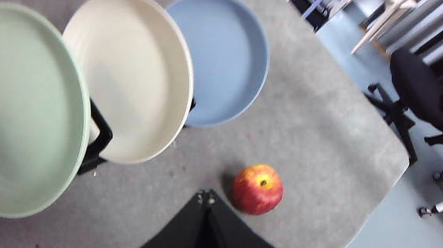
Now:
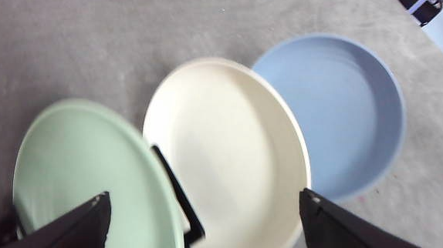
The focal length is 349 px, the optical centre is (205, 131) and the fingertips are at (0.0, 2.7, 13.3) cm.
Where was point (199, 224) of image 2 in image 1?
[107, 127]
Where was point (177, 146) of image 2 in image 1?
[90, 68]
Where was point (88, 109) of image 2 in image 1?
[15, 9]
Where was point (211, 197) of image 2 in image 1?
[118, 112]
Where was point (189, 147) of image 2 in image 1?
[100, 69]
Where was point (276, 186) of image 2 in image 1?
[170, 99]
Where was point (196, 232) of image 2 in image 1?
[105, 135]
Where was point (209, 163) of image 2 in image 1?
[118, 82]
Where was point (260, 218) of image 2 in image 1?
[158, 121]
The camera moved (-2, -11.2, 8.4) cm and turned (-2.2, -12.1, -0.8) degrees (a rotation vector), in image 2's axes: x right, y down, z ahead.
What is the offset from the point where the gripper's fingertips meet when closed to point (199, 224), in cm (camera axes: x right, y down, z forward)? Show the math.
Same point in image 1: (107, 127)
Lens distortion: small
Without the rotation = (107, 127) rotated by (2.2, 12.1, 0.8) degrees = (183, 113)
Parallax in y = 113 - 224 = -111 px
Pixels from centre = 113 - 131 = -18 px
Depth = (focal length * move down - pixels from centre * move ahead) / parallax = (349 * (-11.2) - (-18) * 8.4) / (-111) = (-3908.8 - (-151.2)) / (-111) = -3757.6 / (-111) = 33.9 cm
Right of the camera = (x - centre x) * depth / focal length = (199 - 205) * 33.9 / 349 = -0.6 cm
Down from the camera = (y - centre y) * depth / focal length = (224 - 131) * 33.9 / 349 = 9.0 cm
Offset = (right, down, depth) - fingertips = (-0.6, 9.0, 33.9) - (0.0, 2.7, 13.3) = (-0.6, 6.3, 20.6) cm
Between the fingers? no
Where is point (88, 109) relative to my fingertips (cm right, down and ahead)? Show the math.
Same point in image 1: (15, 9)
Lens distortion: small
Without the rotation = (15, 9) rotated by (2.2, 12.1, 0.8) degrees = (102, 3)
Parallax in y = 3 - 109 = -106 px
Pixels from centre = 3 - 131 = -128 px
Depth = (focal length * move down - pixels from centre * move ahead) / parallax = (349 * (-11.2) - (-128) * 8.4) / (-106) = (-3908.8 - (-1075.2)) / (-106) = -2833.6 / (-106) = 26.7 cm
Right of the camera = (x - centre x) * depth / focal length = (88 - 205) * 26.7 / 349 = -9.0 cm
Down from the camera = (y - centre y) * depth / focal length = (109 - 131) * 26.7 / 349 = -1.7 cm
Offset = (right, down, depth) - fingertips = (-9.0, -1.7, 26.7) - (0.0, 2.7, 13.3) = (-9.0, -4.4, 13.4) cm
Between the fingers? no
